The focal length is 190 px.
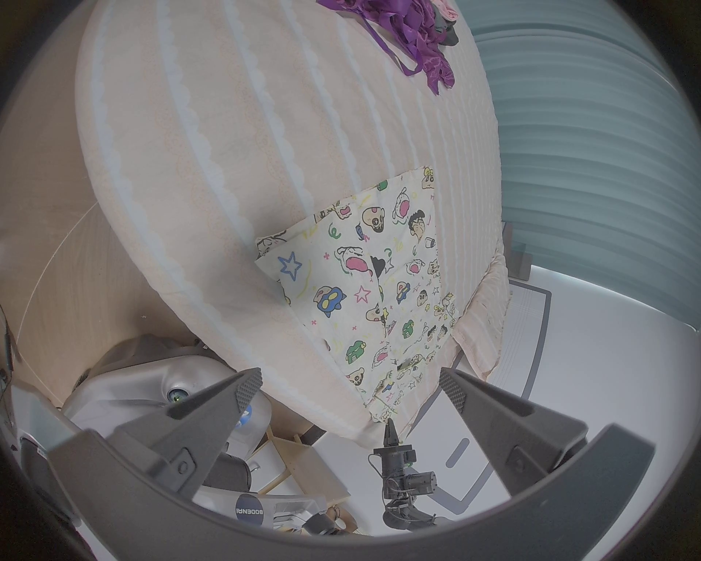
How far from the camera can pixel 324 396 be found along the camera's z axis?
0.304m

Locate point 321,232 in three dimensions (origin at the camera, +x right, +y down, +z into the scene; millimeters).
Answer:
(-30, -51, 196)

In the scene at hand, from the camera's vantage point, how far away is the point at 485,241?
76.1cm

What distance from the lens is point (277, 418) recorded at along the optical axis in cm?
77.4

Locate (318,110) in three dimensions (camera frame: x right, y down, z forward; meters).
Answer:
(-0.036, -0.196, 0.171)

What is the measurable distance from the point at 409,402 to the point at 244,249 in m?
0.778

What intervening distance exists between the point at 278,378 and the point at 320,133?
1.041 ft

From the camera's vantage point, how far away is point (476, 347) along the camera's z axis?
74.9 cm

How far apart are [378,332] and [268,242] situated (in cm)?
23.1

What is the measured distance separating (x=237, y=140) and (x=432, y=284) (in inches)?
18.11

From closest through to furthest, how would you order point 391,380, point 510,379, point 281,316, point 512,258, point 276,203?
point 276,203 → point 281,316 → point 391,380 → point 510,379 → point 512,258

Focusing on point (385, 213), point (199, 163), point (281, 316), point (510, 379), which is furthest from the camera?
point (510, 379)

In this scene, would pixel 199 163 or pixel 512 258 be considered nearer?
pixel 199 163

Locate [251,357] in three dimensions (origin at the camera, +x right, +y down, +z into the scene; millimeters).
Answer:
(-120, 94, 205)

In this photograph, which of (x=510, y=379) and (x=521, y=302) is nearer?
(x=510, y=379)

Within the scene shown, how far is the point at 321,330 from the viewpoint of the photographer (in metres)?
0.254

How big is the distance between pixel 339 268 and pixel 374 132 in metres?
0.203

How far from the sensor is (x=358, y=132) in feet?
0.695

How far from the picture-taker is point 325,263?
0.209 m

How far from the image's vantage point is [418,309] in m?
0.432

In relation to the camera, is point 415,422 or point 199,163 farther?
point 415,422

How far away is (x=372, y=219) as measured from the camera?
259mm

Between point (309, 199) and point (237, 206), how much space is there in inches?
3.11
